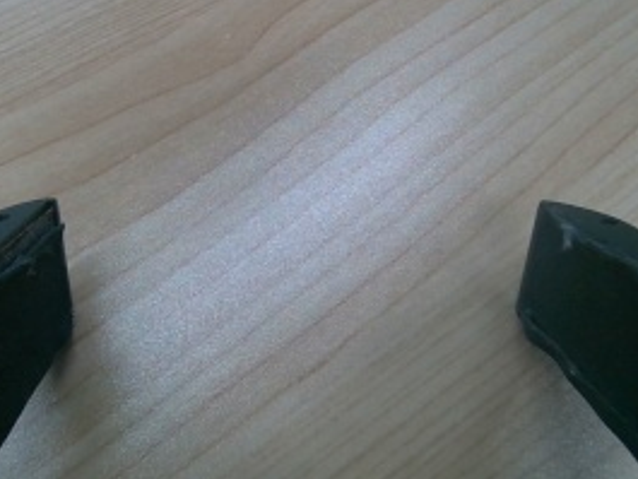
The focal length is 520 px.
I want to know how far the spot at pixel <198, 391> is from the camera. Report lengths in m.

The spot at pixel <198, 391> sits about 0.100 m away.

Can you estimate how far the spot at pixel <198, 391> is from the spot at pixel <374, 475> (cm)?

Roughly 3.7 cm.

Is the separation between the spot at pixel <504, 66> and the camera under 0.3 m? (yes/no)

Yes

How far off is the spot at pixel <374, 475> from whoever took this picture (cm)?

Maybe 9.9 cm.

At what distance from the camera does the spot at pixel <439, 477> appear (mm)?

It's 100 mm away.

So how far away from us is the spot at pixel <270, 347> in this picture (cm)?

Roughly 10.5 cm.

